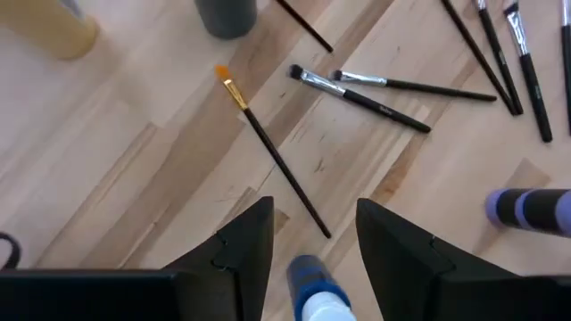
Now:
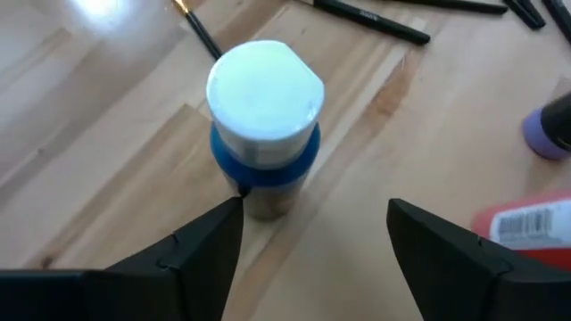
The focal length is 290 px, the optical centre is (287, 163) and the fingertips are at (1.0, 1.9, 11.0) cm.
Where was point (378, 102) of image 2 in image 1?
[385, 183]
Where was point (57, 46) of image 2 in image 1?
[150, 140]
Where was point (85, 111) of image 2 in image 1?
[179, 191]
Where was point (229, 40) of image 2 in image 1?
[277, 130]
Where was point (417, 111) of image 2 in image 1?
[412, 190]
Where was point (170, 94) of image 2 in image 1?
[238, 179]
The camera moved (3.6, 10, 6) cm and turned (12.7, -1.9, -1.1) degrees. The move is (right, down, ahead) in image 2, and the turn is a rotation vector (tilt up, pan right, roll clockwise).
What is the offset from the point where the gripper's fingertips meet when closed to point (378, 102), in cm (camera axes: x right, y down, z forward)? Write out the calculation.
In image 1: (385, 183)
Lens distortion: small
Without the rotation = (385, 183) rotated by (-12.7, 1.9, 1.1) degrees = (399, 252)
Parallax in y = 252 - 102 = 150 px
Pixels from centre = 252 - 163 = 89 px
Depth = (focal length × move down - pixels from centre × move ahead) / parallax = (290 × 10 - 89 × 6) / 150 = (2900 - 534) / 150 = 2366 / 150 = 15.8 cm
Right of the camera = (x - centre x) × depth / focal length = (378 - 287) × 15.8 / 290 = 5.0 cm
Down from the camera = (y - centre y) × depth / focal length = (102 - 163) × 15.8 / 290 = -3.3 cm
Offset = (right, down, depth) - fingertips = (5.0, -3.3, 15.8) - (1.0, 1.9, 11.0) = (4.0, -5.2, 4.8) cm
Between the fingers? no
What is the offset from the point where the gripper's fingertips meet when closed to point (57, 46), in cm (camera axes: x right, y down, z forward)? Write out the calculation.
In image 1: (150, 140)
Lens distortion: small
Without the rotation = (150, 140) rotated by (-12.7, 1.9, 1.1) degrees = (161, 202)
Parallax in y = 202 - 46 = 156 px
Pixels from centre = 202 - 163 = 39 px
Depth = (focal length × move down - pixels from centre × move ahead) / parallax = (290 × 10 - 39 × 6) / 156 = (2900 - 234) / 156 = 2666 / 156 = 17.1 cm
Right of the camera ≈ -13.7 cm
Down from the camera ≈ -7.0 cm
Offset = (right, down, depth) - fingertips = (-13.7, -7.0, 17.1) - (1.0, 1.9, 11.0) = (-14.7, -8.9, 6.1) cm
Between the fingers? no
